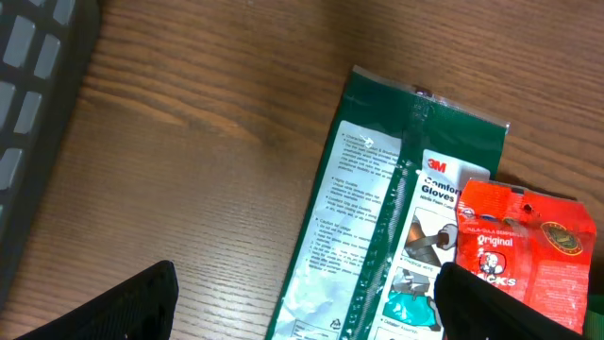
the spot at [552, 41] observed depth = 0.265 metres
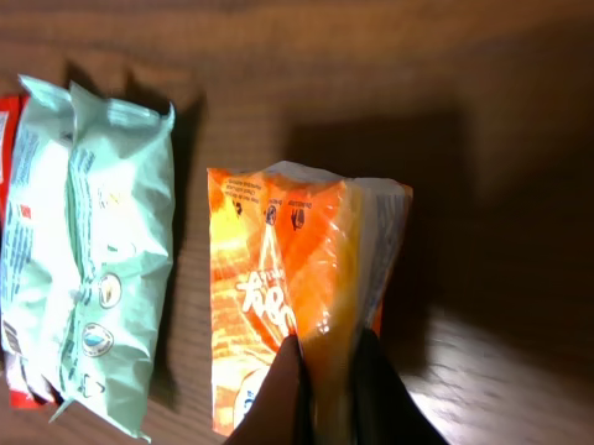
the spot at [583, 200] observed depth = 0.088 metres
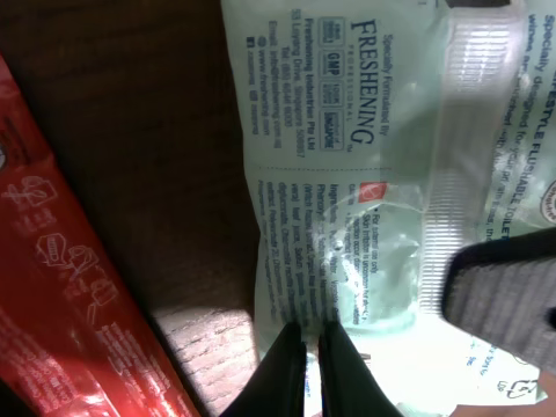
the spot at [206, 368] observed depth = 0.104 metres
